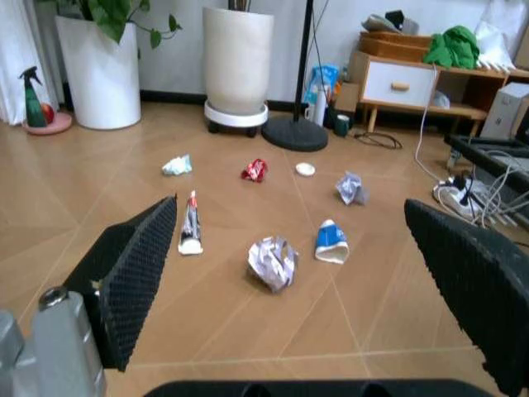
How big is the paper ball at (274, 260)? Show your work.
Physical size: about 12.1 cm
Edge pixels: (258, 277), (290, 245)
Apparent size = sqrt((290 - 258)^2 + (277 - 245)^2) = 45 px
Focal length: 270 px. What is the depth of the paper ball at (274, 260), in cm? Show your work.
Distance = focal length * physical size / apparent size = 270 * 12.1 / 45 = 72.6 cm
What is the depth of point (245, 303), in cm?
72.2
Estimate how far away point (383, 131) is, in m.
1.945
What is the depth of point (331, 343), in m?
0.661
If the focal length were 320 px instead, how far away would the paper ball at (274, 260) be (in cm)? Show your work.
Distance = focal length * physical size / apparent size = 320 * 12.1 / 45 = 86.0 cm
